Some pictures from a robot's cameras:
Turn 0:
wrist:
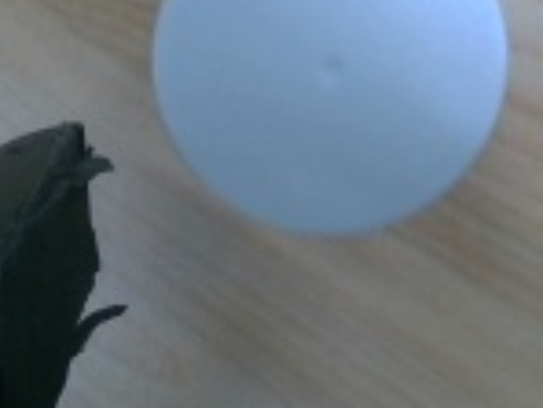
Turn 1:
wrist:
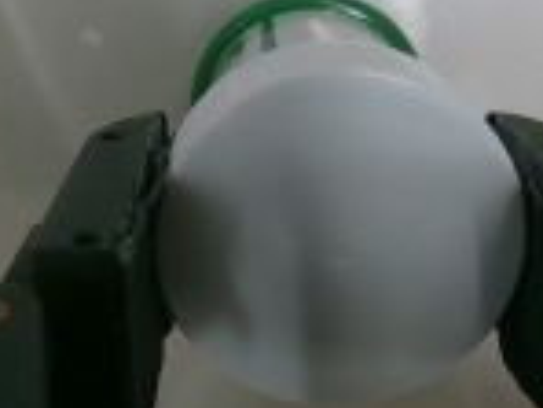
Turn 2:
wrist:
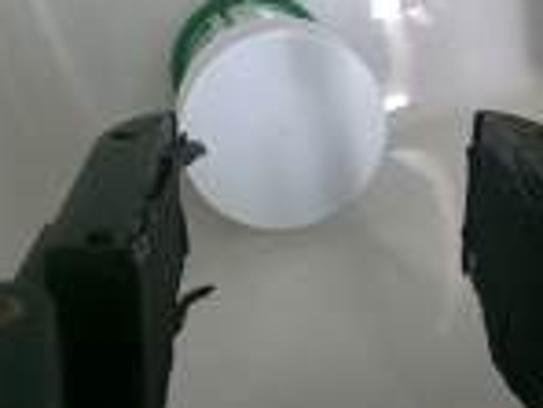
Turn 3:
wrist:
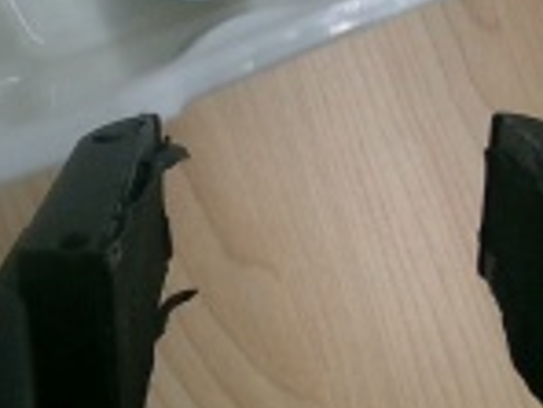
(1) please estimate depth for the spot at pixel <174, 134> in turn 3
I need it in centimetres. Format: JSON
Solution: {"result_cm": 24.9}
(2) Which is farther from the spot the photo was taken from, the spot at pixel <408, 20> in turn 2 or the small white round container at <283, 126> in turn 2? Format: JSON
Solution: {"result": "spot at pixel <408, 20> in turn 2"}
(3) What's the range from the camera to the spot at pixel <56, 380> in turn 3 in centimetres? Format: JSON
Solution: {"result_cm": 7.7}
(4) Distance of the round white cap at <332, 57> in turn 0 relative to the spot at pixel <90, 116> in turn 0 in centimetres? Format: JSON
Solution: {"result_cm": 6.8}
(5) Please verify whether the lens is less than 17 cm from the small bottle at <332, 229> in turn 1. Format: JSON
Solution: {"result": true}
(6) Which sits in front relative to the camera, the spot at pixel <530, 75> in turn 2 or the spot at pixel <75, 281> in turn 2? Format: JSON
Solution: {"result": "spot at pixel <75, 281> in turn 2"}
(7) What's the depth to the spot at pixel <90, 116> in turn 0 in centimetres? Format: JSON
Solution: {"result_cm": 14.3}
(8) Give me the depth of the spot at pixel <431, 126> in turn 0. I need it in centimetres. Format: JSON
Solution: {"result_cm": 9.0}
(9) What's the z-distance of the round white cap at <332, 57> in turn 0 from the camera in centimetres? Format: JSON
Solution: {"result_cm": 8.8}
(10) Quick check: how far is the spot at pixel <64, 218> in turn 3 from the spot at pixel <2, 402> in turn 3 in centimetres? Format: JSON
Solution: {"result_cm": 2.2}
